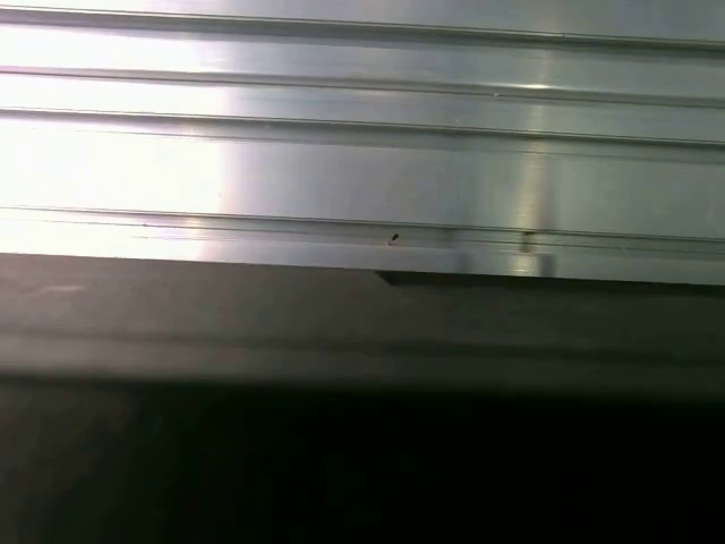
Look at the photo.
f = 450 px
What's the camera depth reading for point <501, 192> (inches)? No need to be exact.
approx. 8 in
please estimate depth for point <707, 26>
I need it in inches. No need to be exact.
approx. 7 in
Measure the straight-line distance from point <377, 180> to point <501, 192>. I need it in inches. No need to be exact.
approx. 2 in
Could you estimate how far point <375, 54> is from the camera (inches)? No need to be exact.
approx. 7 in
